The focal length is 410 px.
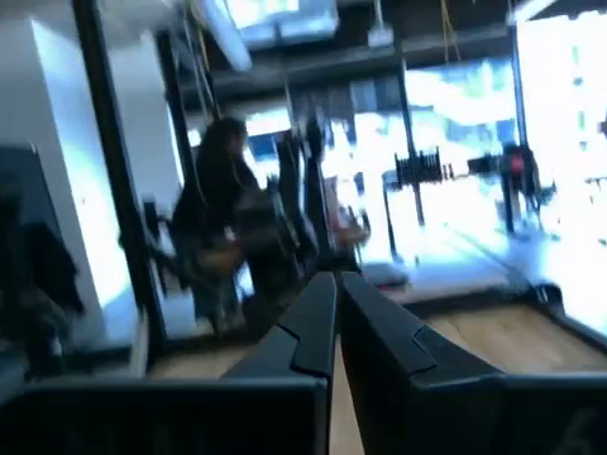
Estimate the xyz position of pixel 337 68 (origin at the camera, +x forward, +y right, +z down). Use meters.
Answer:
(4.171, 0.339, -1.612)

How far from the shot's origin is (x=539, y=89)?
4171 millimetres

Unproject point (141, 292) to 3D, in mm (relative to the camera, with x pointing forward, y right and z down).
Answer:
(792, -313, 125)

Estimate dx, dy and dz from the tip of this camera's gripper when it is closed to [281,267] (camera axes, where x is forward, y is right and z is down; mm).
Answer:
(389, -38, 29)

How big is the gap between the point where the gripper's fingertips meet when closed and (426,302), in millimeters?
772

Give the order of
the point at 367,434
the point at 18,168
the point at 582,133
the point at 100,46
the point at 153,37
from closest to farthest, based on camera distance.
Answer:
the point at 367,434
the point at 100,46
the point at 18,168
the point at 153,37
the point at 582,133

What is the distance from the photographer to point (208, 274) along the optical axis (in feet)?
2.59

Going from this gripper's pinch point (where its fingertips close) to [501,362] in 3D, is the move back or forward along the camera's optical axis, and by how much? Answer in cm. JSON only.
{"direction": "forward", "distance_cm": 49.5}

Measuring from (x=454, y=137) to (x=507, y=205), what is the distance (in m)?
0.92

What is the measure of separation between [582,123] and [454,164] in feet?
4.32

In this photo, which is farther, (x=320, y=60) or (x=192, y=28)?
(x=320, y=60)

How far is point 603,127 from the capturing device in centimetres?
401.8

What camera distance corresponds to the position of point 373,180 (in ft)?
14.13

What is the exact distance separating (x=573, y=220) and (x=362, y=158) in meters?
2.27

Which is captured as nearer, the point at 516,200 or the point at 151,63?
the point at 151,63

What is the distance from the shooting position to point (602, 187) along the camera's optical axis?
157.51 inches

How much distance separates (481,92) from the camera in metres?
4.22

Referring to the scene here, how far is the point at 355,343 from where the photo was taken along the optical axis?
0.282 ft

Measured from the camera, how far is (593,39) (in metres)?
3.97

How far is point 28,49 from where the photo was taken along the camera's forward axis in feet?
9.13

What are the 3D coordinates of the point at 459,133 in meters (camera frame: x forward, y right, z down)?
(4.262, 1.624, -0.981)

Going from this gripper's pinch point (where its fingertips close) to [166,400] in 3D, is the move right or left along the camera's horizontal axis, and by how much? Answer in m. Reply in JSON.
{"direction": "left", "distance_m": 0.023}

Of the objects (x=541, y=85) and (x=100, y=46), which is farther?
(x=541, y=85)

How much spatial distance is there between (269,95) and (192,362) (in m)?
3.76

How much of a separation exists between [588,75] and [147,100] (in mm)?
4224

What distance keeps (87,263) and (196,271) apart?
264.8cm

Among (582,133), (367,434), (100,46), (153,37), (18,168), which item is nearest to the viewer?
(367,434)
